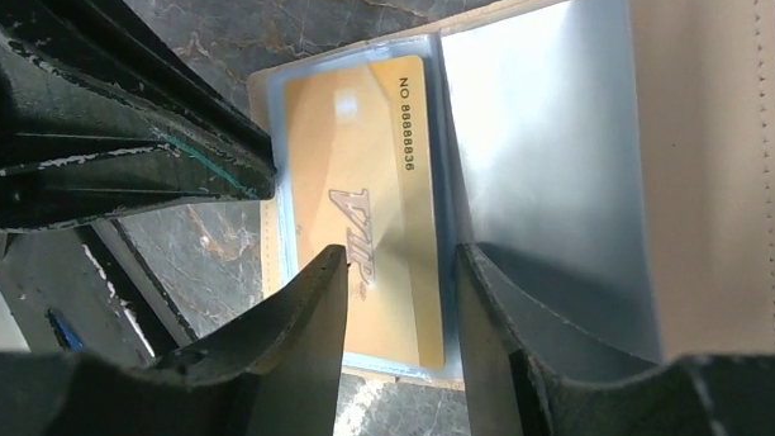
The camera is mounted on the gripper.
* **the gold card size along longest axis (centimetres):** 8.7
